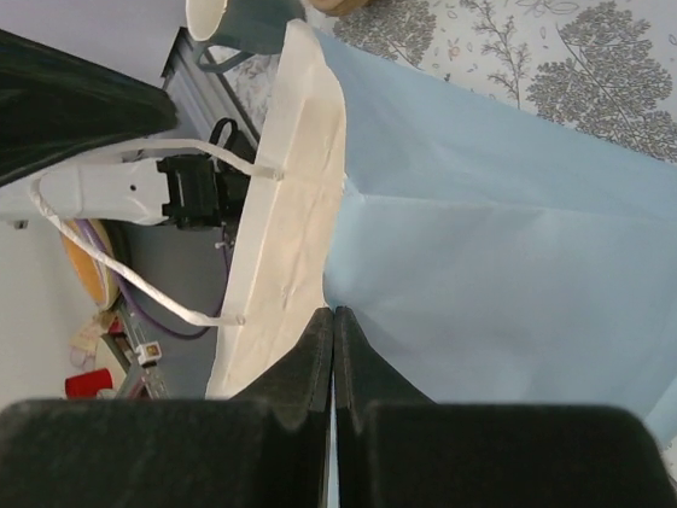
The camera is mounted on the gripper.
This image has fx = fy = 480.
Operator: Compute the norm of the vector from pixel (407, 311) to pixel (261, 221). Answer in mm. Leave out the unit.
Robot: 97
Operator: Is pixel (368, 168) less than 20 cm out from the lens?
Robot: yes
